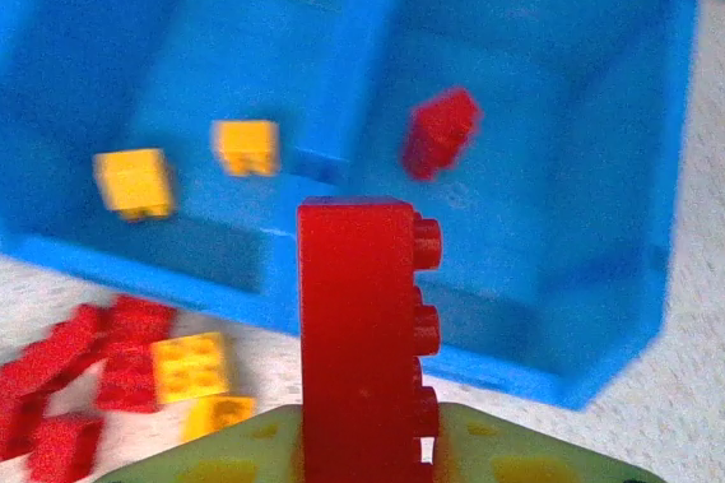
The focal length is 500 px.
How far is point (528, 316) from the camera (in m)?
0.30
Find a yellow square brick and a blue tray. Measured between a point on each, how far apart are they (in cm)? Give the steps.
Yellow square brick: at (187, 362), depth ~ 25.4 cm
Blue tray: at (97, 43), depth ~ 26.8 cm
Offset across the image ~ 17.8 cm
Depth offset = 26.8 - 25.4 = 1.4 cm
Distance = sqrt(offset across the image**2 + depth offset**2) = sqrt(17.8**2 + 1.4**2) = 17.9 cm
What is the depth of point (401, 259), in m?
0.08
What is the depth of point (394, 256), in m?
0.08
